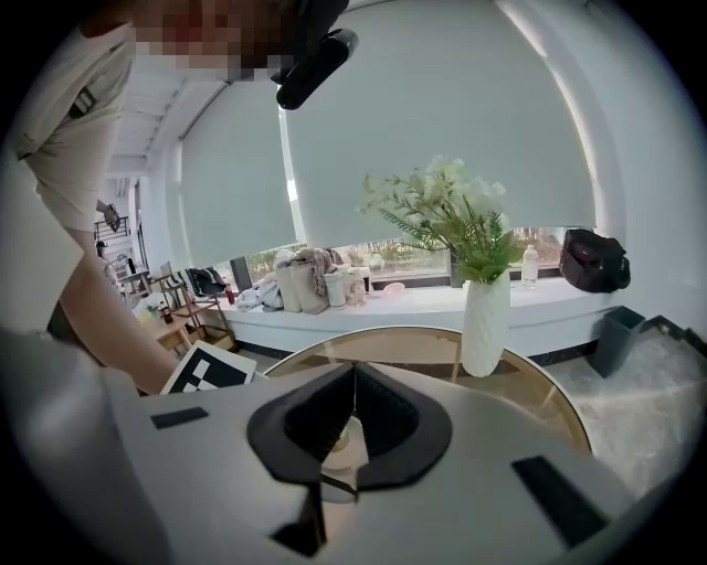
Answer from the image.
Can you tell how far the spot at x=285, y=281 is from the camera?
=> around 81.2 cm
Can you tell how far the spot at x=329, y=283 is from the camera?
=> around 75.8 cm
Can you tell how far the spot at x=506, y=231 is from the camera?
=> around 18.8 cm
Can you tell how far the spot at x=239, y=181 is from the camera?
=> around 100.6 cm
